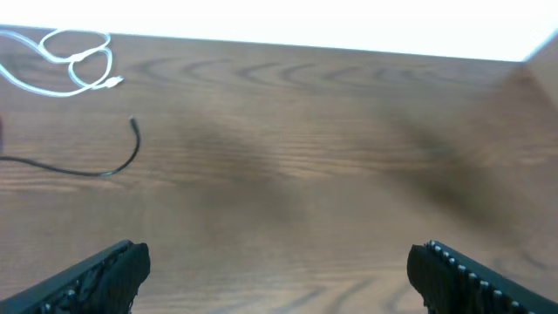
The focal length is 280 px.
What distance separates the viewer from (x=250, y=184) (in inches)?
18.66

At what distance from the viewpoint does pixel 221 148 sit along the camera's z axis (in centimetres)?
49.5

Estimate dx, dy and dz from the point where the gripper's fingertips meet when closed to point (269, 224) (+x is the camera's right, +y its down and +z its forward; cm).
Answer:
(-1.7, 7.3, 35.2)

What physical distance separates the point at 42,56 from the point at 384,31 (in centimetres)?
71.8

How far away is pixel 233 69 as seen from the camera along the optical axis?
59.2cm

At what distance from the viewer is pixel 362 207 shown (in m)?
0.499

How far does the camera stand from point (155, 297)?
1.198 ft

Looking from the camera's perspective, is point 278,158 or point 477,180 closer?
point 278,158

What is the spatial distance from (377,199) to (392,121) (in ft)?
0.658

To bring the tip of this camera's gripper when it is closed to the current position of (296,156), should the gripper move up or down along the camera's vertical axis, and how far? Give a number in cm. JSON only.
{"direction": "up", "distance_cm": 3.5}

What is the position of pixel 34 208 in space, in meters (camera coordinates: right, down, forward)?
(-0.339, 0.071, 0.384)

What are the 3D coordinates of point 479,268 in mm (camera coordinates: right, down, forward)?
(51, 29, 73)

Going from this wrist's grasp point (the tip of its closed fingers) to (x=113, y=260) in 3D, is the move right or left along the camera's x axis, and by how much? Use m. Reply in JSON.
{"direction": "left", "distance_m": 0.048}

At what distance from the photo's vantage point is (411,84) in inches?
27.61

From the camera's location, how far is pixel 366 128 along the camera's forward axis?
594mm

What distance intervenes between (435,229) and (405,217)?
5.9 cm

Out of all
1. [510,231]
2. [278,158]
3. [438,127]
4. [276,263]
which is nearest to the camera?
[276,263]

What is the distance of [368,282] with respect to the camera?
436 millimetres

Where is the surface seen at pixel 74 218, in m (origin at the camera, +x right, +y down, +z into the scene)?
(-0.287, 0.085, 0.389)

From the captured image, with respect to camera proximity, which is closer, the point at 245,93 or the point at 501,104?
the point at 245,93

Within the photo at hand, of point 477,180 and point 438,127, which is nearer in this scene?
point 477,180

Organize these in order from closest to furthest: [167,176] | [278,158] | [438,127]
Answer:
[167,176] < [278,158] < [438,127]

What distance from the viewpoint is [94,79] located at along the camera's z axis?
1.661 ft

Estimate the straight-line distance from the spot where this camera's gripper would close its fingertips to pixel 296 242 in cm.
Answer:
36.2

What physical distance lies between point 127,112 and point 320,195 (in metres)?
0.364

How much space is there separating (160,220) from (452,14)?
0.776m

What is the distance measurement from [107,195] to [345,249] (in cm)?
37.3
